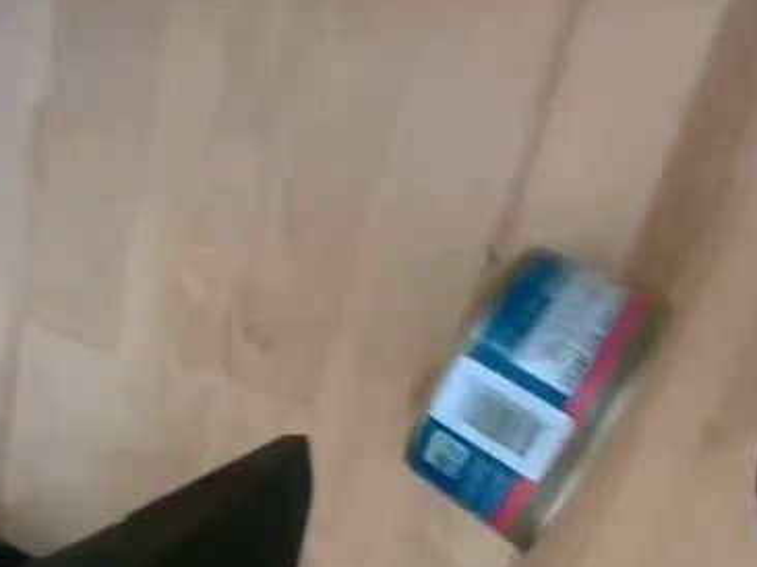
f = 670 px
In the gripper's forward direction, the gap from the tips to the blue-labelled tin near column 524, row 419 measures 2.7 inches.
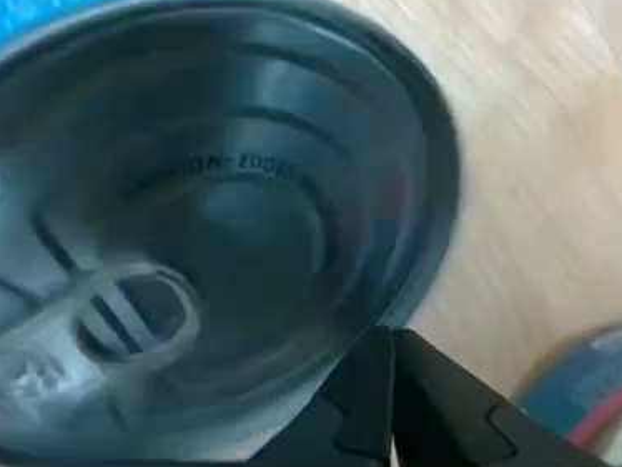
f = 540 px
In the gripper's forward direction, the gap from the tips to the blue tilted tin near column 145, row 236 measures 0.8 inches.
